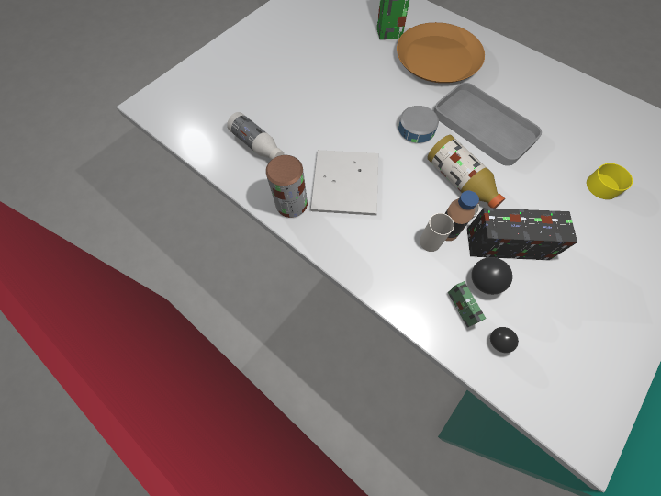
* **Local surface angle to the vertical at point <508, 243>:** 1°
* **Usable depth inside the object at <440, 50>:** 2.1 cm
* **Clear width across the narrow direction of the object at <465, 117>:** 11.9 cm
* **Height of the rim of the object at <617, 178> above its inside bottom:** 3.3 cm
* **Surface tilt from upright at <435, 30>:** 51°
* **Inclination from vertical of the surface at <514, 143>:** 90°
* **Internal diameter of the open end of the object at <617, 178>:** 6.3 cm
